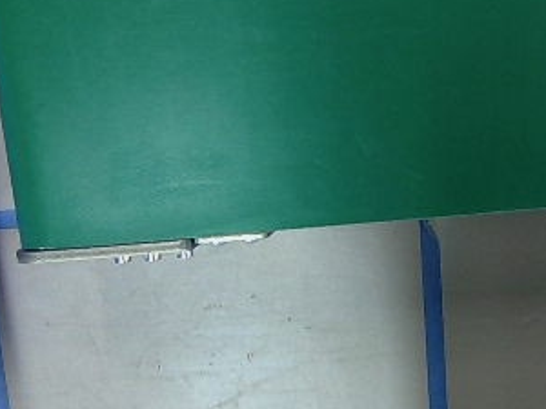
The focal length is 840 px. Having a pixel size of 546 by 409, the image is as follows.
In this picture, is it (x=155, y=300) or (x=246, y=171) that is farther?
(x=155, y=300)

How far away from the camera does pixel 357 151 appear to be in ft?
1.22

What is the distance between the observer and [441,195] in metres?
0.37

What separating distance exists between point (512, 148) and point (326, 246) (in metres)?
0.12

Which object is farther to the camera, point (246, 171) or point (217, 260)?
point (217, 260)

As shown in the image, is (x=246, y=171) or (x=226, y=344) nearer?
(x=246, y=171)

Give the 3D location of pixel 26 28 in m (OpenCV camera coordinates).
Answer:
(-0.104, -0.075, 0.385)

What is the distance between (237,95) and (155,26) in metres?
0.04

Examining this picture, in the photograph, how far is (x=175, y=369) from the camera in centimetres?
46.3

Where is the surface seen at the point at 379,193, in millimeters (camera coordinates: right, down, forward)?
(47, -5, 370)

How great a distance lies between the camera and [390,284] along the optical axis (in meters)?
0.44

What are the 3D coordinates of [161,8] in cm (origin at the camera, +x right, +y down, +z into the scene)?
(-4.7, -8.4, 37.7)

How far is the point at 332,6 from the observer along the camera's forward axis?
14.47 inches

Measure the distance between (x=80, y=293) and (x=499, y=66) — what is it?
0.25m

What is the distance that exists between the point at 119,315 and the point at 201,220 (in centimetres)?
10.9

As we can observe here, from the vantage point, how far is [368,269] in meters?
0.44

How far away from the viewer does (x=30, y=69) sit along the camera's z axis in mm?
387

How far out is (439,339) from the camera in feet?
1.45

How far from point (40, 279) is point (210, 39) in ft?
0.57

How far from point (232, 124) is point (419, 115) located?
0.08 meters

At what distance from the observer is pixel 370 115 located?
36.9 centimetres
